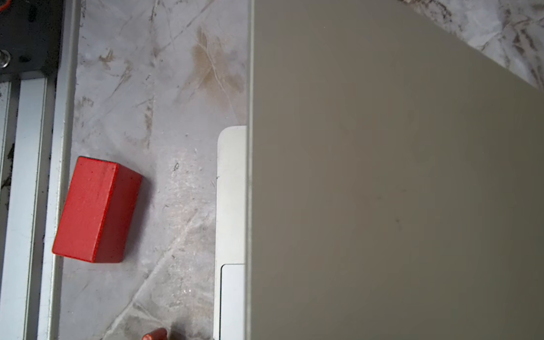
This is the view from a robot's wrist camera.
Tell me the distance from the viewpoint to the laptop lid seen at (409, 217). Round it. 10cm.
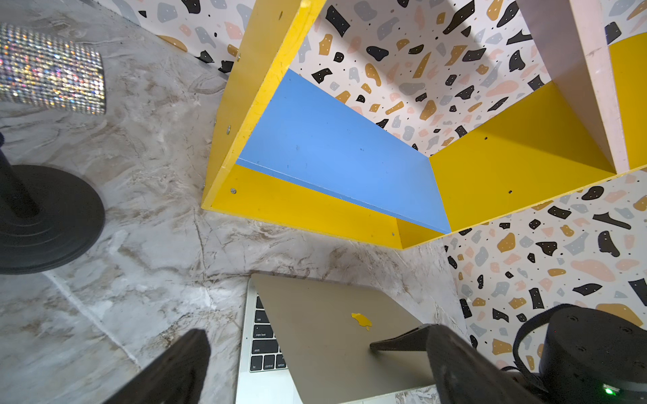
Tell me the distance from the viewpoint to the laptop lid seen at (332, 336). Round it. 28cm.
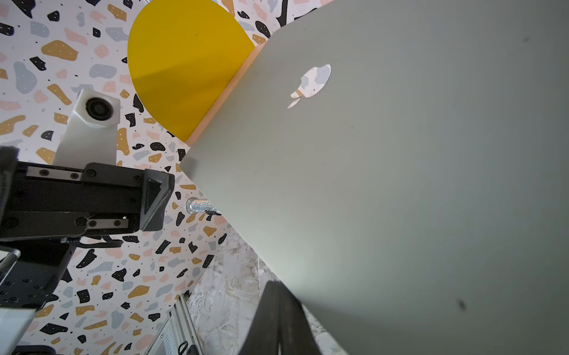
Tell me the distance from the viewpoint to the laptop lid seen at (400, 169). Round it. 7cm.
